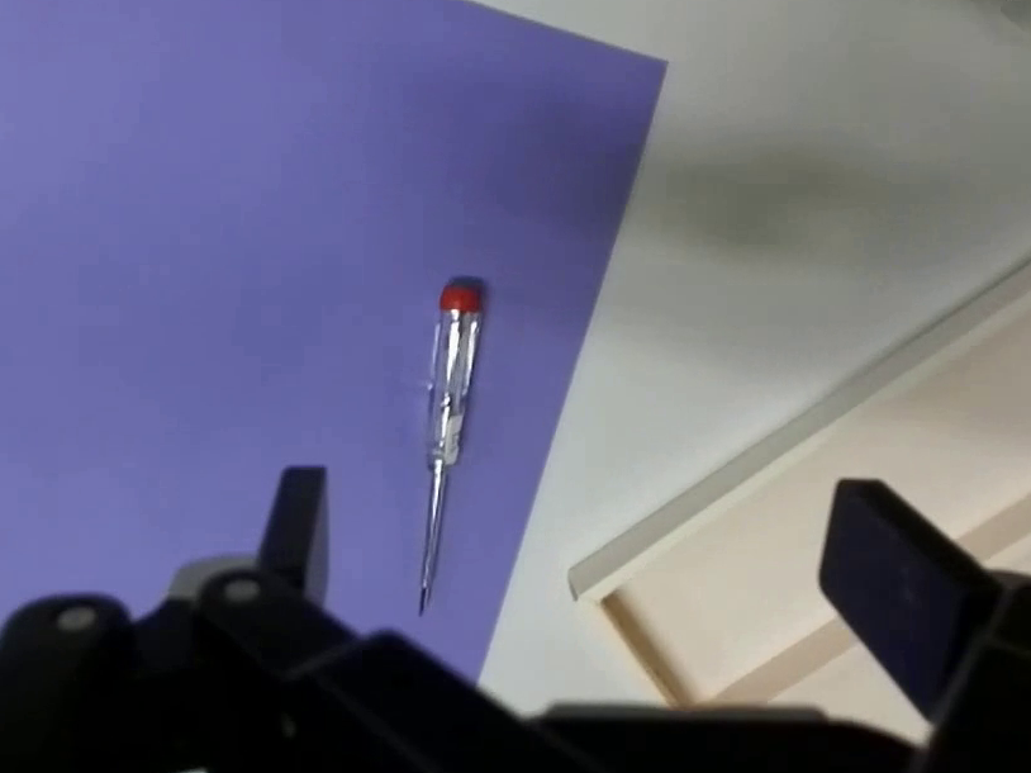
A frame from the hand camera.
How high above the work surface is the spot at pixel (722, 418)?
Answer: It's 0.0 cm up.
